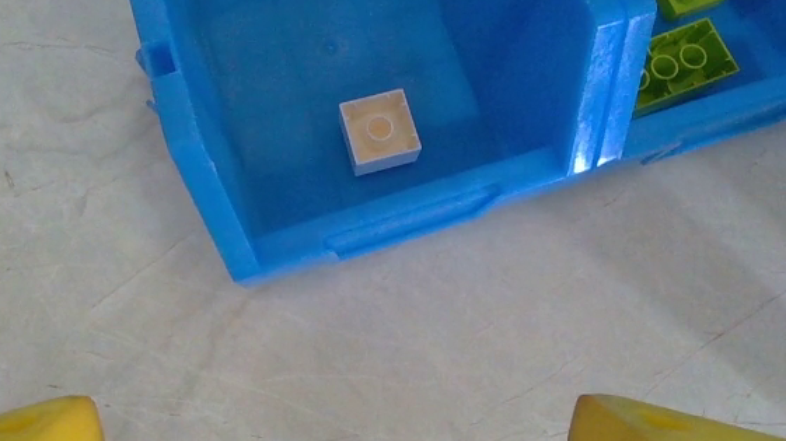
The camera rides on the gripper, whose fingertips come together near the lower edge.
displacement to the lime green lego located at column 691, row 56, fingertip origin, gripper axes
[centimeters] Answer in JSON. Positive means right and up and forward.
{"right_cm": 18.3, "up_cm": 2.5, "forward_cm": 21.5}

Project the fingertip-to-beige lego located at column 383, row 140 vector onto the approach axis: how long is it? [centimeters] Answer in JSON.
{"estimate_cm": 18.0}

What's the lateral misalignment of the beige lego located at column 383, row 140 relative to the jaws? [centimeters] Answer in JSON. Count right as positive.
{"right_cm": 2.5}

